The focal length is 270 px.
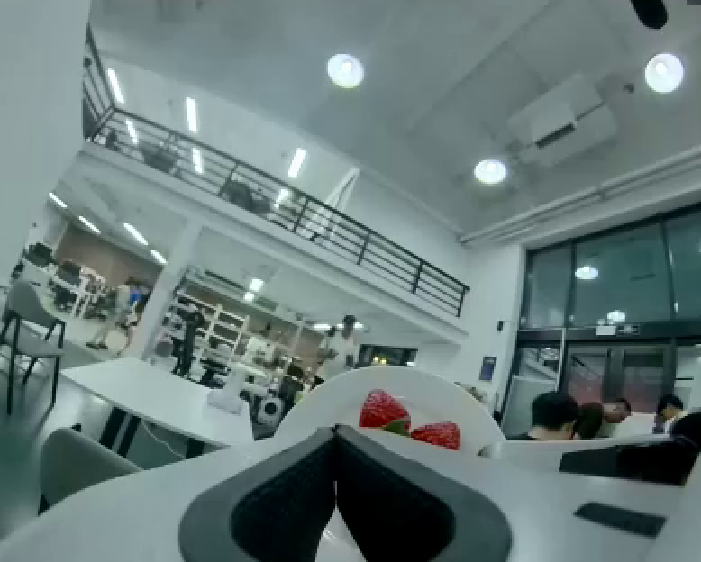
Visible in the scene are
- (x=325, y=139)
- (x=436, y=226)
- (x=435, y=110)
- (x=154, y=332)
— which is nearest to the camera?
(x=154, y=332)

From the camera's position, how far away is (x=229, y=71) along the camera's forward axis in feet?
12.928

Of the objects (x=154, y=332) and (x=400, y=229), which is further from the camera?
(x=400, y=229)

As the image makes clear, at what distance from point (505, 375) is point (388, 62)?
5527mm

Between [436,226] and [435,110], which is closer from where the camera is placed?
[435,110]

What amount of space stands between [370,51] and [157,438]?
5.592 m

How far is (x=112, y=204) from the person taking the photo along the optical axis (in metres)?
4.131

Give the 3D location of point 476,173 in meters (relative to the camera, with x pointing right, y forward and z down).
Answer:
(2.181, 4.380, -1.842)

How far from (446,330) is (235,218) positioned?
13.926 feet

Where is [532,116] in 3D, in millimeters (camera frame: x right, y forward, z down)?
(2840, 3501, -2540)

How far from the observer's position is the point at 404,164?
542.7 cm

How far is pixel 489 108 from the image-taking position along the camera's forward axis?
3924mm

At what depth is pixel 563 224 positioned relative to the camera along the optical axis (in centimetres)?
440.4

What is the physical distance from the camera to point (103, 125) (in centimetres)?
308.0

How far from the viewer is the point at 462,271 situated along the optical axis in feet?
19.457

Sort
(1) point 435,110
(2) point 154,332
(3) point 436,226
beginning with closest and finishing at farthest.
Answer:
(2) point 154,332, (1) point 435,110, (3) point 436,226

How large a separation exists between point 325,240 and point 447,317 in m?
2.735

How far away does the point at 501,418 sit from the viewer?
4.072 m

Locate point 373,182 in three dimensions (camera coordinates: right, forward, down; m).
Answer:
(0.492, 5.389, -1.993)

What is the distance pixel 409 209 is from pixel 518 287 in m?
2.635

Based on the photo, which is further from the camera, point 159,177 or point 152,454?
point 159,177

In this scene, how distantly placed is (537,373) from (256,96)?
698.0 cm

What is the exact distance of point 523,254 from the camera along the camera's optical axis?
16.772ft
